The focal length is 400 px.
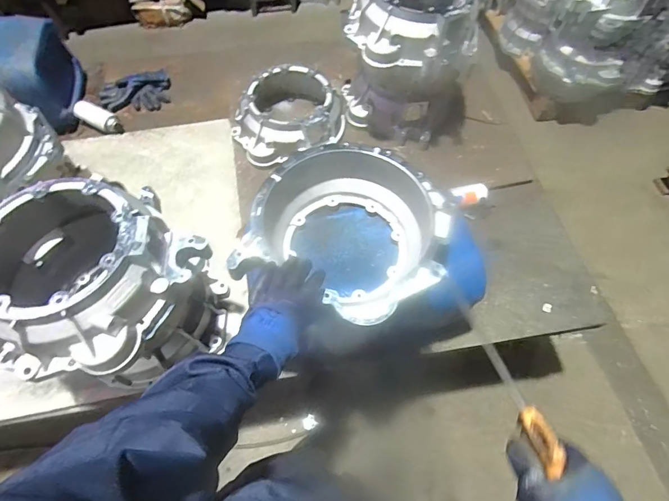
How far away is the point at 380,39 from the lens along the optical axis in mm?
918

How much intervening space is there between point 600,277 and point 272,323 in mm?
1410

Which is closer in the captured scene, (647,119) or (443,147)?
(443,147)

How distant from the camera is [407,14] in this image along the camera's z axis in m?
0.876

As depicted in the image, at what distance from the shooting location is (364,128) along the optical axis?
3.901 ft

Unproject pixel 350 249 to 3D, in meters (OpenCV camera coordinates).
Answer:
(0.032, -0.003, 0.782)

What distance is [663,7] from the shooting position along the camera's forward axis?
1.420 m

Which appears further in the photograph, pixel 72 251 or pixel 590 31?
pixel 590 31

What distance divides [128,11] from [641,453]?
2.703m

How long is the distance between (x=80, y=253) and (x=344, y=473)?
959 millimetres

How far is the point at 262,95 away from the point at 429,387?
102.2 cm

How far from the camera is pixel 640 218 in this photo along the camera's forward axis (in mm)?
1619

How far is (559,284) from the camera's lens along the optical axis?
100.8 cm

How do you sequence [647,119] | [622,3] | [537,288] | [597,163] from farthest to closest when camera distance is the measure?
[597,163], [647,119], [622,3], [537,288]

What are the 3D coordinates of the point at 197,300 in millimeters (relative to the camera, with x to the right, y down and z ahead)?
(-287, 106, 830)

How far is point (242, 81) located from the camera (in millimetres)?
1222

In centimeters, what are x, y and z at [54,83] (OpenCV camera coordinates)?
(-78.2, -46.7, 110.3)

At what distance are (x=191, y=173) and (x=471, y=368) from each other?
1002 millimetres

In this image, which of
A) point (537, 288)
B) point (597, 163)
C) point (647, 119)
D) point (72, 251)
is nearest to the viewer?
point (72, 251)

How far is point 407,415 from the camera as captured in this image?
48.28 inches

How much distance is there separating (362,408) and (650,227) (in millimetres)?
1352

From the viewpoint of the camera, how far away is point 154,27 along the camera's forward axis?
6.505 feet

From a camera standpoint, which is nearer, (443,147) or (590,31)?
(443,147)
